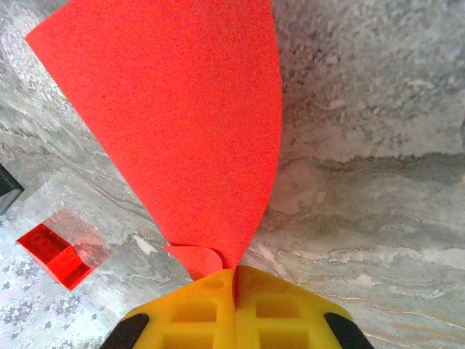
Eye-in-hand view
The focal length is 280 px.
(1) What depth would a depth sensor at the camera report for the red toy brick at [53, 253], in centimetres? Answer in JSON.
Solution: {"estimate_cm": 33}
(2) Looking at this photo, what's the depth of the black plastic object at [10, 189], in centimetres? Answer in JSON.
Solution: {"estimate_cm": 29}
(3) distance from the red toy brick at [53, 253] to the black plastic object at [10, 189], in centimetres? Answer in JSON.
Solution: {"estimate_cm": 9}
